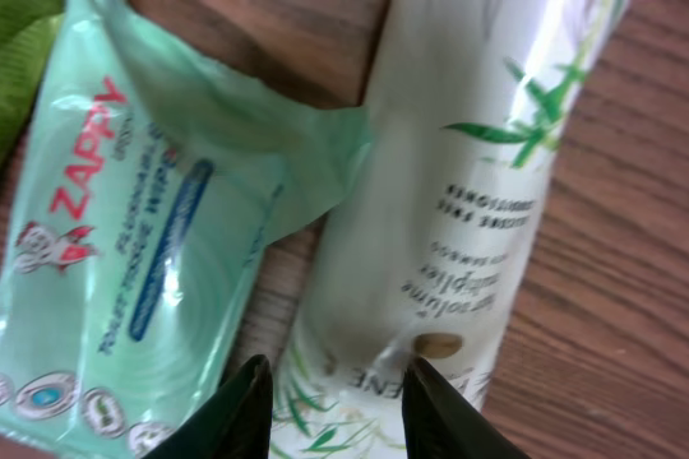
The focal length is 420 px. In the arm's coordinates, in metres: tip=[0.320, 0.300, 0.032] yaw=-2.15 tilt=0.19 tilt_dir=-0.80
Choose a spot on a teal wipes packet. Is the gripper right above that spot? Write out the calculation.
Teal wipes packet: at (184, 166)
Going straight down, the gripper lands at: (333, 352)
Offset right in the picture ≈ -0.040 m
Offset up in the picture ≈ 0.046 m
Picture right, in the arm's axes = (cos(yaw), sin(yaw)) = (cos(-2.15), sin(-2.15)) = (-0.547, -0.837)
Picture up, in the arm's axes = (-sin(yaw), cos(yaw)) = (0.837, -0.547)
Move = offset right × picture right + offset up × picture up = -0.040 × (-0.547, -0.837) + 0.046 × (0.837, -0.547) = (0.060, 0.008) m
New position = tip + move = (0.320, 0.300) + (0.060, 0.008) = (0.380, 0.308) m
Distance to move = √(0.060² + 0.008²) = 0.061 m
Lined up (within 0.02 m)? 0.061 ≥ 0.02, so no
